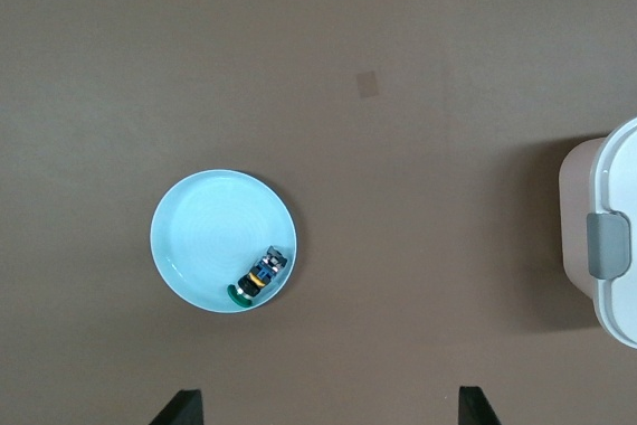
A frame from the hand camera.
- Which direction, left or right, aligns the end effector with the plate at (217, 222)? Answer in a sentence.
- For alignment with the plate, the direction of travel is left.
- How far ahead of your fingertips is the plate, counting only the way the gripper faces? No need to be exact. Answer in a sentence.
- For the fingertips to be even with the plate, the arm must advance 400 millimetres.
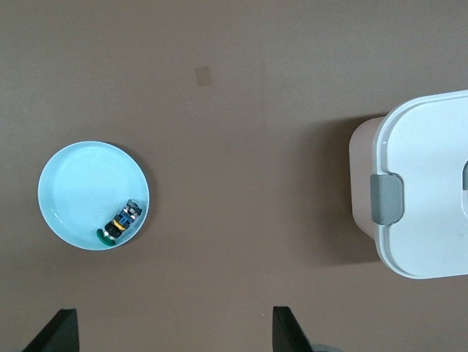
- Which direction, left or right, aligns the end effector with the plate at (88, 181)? Answer in a sentence.
- For alignment with the plate, the direction of travel is left.
- How far ahead of your fingertips is the plate, counting only the way the gripper faces? No need to be exact. Answer in a sentence.
- For the fingertips to be even with the plate, the arm must advance 400 millimetres.
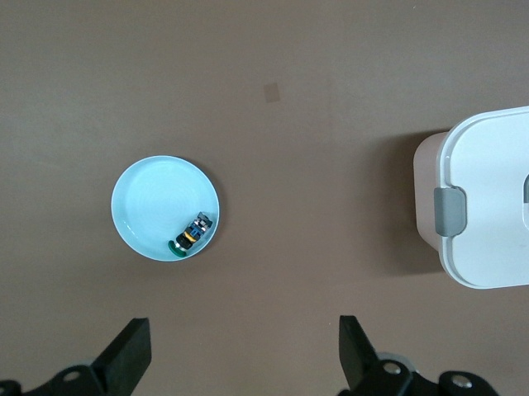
- Which direction, left or right, aligns the end effector with the plate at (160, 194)? Answer in a sentence.
- For alignment with the plate, the direction of travel is left.
- How far ahead of your fingertips is the plate, counting only the way the gripper faces? No need to be exact. Answer in a sentence.
- For the fingertips to be even with the plate, the arm must advance 400 millimetres.
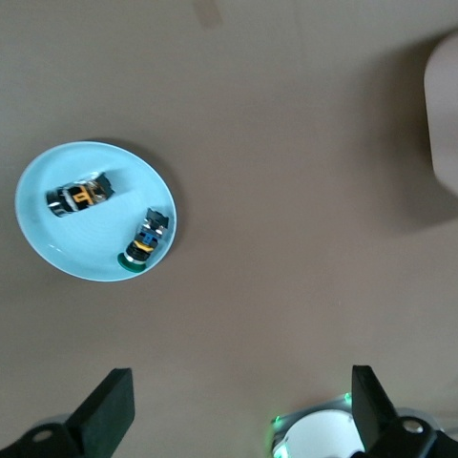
- Which direction, left or right, aligns the end effector with the plate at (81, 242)? Answer in a sentence.
- For alignment with the plate, the direction of travel is left.
- How far ahead of your fingertips is the plate, counting only the way the gripper faces? No need to be exact. Answer in a sentence.
- For the fingertips to be even with the plate, the arm must advance 321 millimetres.
